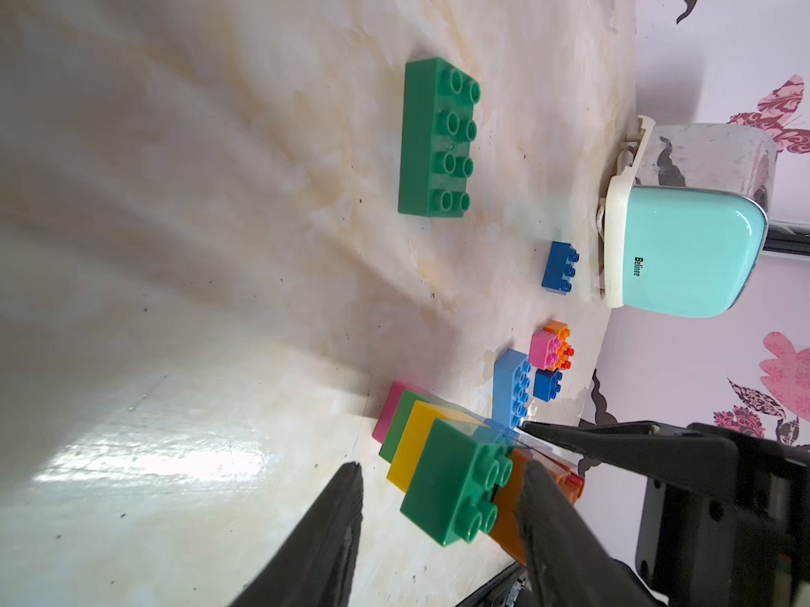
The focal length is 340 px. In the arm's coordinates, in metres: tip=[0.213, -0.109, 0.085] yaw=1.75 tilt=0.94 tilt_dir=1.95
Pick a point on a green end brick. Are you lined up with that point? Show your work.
Green end brick: pixel (455, 484)
Where the gripper would land if it went straight down: (290, 390)
Gap right in the picture: about 0.014 m
Gap up in the picture: about -0.013 m
Picture right, in the arm's axes = (cos(yaw), sin(yaw)) = (cos(1.75), sin(1.75)) = (-0.178, 0.984)
Picture up, in the arm's axes = (-sin(yaw), cos(yaw)) = (-0.984, -0.178)
Move = gap right * picture right + gap up * picture up = 0.014 * (-0.178, 0.984) + (-0.013) * (-0.984, -0.178) = (0.010, 0.016) m
New position = tip + move = (0.213, -0.109) + (0.010, 0.016) = (0.223, -0.093) m
Distance to move = sqrt(0.010^2 + 0.016^2) = 0.019 m
Lined up (within 0.02 m)? 0.019 < 0.02, so yes
